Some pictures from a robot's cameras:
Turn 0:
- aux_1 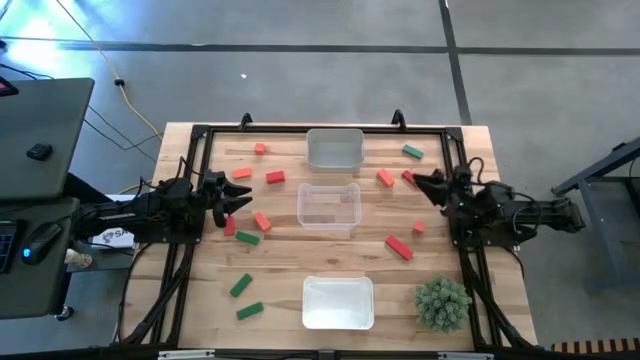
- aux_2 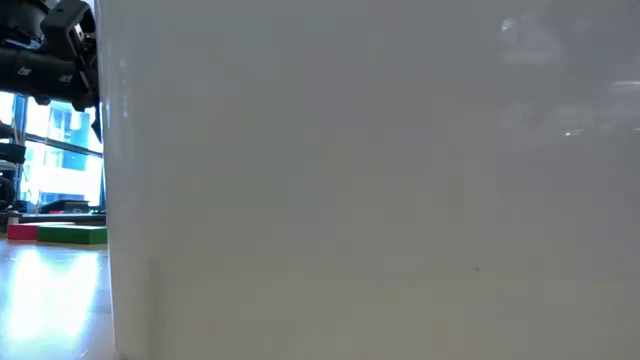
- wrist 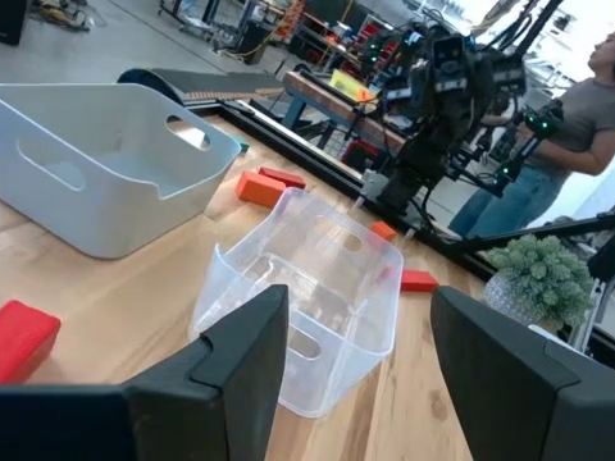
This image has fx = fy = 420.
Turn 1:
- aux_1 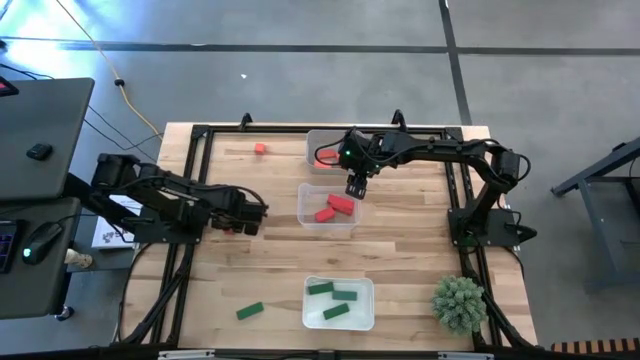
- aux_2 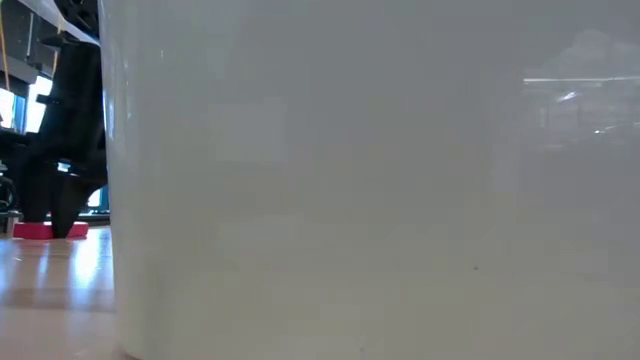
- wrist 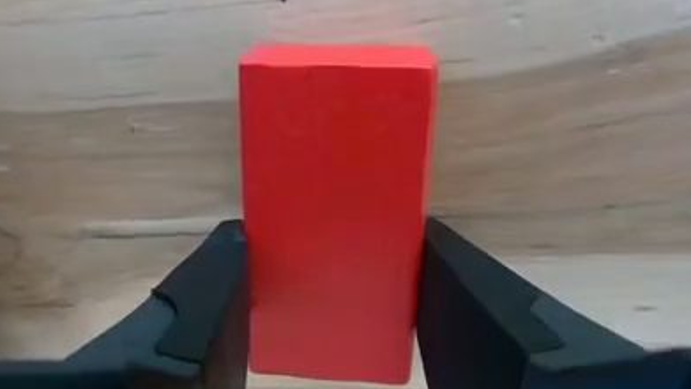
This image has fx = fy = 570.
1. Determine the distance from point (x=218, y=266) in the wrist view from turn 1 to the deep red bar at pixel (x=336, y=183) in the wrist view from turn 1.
2.3 cm.
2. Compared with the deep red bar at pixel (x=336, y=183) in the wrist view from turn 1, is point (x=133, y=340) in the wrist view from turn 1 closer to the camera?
Yes.
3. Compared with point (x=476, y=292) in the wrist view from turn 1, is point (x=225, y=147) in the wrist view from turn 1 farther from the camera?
Yes.
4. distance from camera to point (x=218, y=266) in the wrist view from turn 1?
8.4 cm.
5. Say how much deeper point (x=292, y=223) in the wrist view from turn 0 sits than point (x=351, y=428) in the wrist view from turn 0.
13.8 cm.
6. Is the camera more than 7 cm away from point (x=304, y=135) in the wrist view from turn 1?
Yes.
